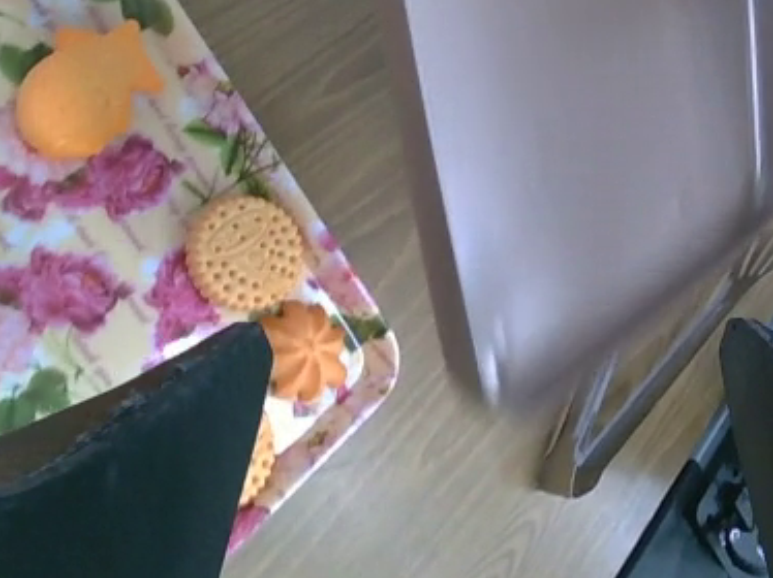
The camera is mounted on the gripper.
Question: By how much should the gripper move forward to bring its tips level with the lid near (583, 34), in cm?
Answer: roughly 10.9 centimeters

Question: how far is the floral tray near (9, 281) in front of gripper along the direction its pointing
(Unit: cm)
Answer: roughly 8.6 centimeters

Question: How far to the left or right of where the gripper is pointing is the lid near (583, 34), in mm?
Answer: right by 26 millimeters

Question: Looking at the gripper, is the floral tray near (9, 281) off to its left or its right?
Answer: left

